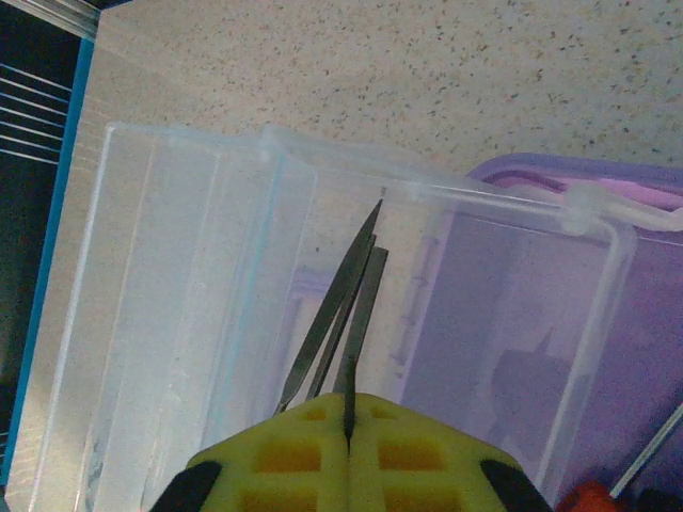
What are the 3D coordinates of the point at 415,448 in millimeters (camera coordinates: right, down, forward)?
(12, 32, 71)

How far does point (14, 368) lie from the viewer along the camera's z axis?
0.637 meters

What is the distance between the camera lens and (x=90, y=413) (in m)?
0.459

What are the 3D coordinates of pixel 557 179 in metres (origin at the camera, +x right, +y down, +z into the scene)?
(0.067, -0.025, 0.130)

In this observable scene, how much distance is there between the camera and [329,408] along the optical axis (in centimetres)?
8.2

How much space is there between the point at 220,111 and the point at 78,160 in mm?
308

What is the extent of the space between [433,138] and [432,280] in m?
0.117

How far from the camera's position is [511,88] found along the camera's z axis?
210 millimetres

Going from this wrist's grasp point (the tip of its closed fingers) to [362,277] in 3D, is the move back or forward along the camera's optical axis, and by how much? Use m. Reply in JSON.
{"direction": "forward", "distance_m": 0.070}

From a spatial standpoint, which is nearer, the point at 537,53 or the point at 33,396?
the point at 537,53

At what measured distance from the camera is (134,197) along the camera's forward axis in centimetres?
44.2

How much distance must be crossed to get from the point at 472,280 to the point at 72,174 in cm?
59.9

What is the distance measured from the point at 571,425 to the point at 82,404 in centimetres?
50.4

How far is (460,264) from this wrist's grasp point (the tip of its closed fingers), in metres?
0.073

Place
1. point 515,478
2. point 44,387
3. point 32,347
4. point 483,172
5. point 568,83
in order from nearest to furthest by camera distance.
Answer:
1. point 515,478
2. point 483,172
3. point 568,83
4. point 44,387
5. point 32,347

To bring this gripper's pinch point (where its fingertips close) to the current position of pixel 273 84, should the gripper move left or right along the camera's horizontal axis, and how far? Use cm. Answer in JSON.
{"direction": "left", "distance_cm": 5.5}

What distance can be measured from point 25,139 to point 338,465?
0.718m

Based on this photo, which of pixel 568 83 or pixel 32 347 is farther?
pixel 32 347

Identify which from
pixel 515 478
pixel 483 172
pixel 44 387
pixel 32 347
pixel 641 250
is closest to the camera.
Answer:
pixel 515 478

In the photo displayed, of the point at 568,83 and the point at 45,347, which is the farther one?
the point at 45,347

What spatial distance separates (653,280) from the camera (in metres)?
0.165

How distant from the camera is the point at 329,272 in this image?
27.0 centimetres

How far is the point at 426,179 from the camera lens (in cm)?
12.8

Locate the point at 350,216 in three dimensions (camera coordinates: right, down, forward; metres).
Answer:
(0.005, -0.028, 0.264)

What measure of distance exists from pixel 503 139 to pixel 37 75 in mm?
659

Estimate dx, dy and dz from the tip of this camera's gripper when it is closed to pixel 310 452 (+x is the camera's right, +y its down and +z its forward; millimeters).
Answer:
(-7, -2, -23)

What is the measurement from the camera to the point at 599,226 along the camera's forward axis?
4.05 inches
